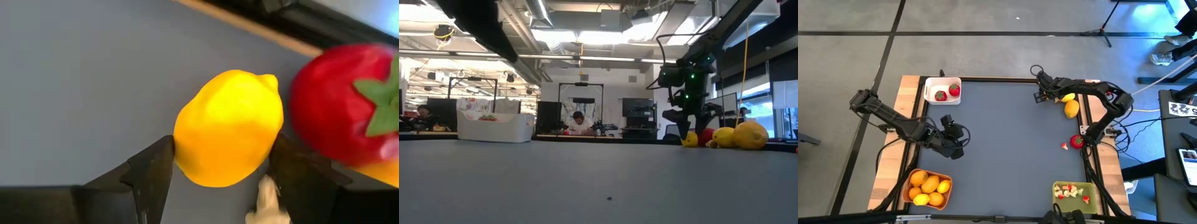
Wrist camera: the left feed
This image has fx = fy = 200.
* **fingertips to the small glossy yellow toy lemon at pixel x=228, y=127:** 20 mm.
